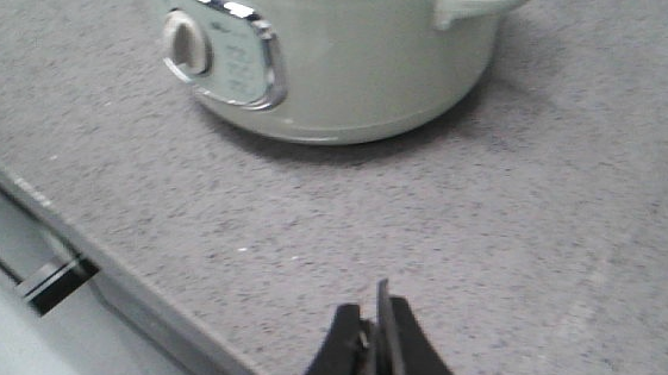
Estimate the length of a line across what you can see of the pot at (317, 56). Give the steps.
Actual size ≈ 21.3 cm
Opposite edges: (161, 29), (495, 29)
Size in the image = 495 − 161 = 334 px
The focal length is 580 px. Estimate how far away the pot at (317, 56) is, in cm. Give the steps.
Distance from the camera = focal length × actual size ÷ size in the image = 580 × 21.3 ÷ 334 = 37.0 cm
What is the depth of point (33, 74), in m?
0.47
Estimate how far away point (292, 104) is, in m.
0.36
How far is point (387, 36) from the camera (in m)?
0.34
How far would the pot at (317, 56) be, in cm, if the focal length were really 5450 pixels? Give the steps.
Distance from the camera = focal length × actual size ÷ size in the image = 5450 × 21.3 ÷ 334 = 347.6 cm
